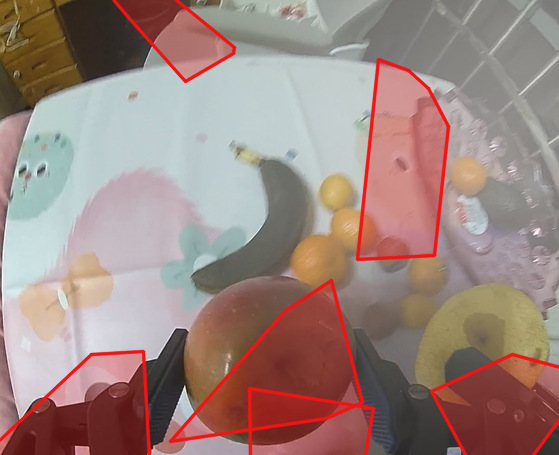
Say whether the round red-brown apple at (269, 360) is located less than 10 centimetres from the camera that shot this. yes
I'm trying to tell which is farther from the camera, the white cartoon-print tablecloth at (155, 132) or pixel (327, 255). the white cartoon-print tablecloth at (155, 132)
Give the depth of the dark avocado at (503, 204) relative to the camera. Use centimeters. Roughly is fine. approx. 26 centimetres
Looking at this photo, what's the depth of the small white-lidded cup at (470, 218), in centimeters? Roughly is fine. approx. 29 centimetres
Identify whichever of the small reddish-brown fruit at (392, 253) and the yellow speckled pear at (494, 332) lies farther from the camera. the small reddish-brown fruit
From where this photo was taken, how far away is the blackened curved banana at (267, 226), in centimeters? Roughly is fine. approx. 22 centimetres
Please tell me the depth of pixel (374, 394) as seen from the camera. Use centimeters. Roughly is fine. approx. 8 centimetres
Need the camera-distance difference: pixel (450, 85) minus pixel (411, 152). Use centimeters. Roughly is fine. approx. 9 centimetres
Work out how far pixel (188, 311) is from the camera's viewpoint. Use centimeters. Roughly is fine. approx. 21 centimetres
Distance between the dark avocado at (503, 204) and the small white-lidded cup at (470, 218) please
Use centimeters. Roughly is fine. approx. 5 centimetres
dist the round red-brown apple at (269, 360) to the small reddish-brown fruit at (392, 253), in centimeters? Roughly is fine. approx. 19 centimetres
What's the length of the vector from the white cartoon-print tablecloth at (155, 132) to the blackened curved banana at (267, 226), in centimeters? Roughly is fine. approx. 16 centimetres
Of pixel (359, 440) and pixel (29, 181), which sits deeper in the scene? pixel (29, 181)
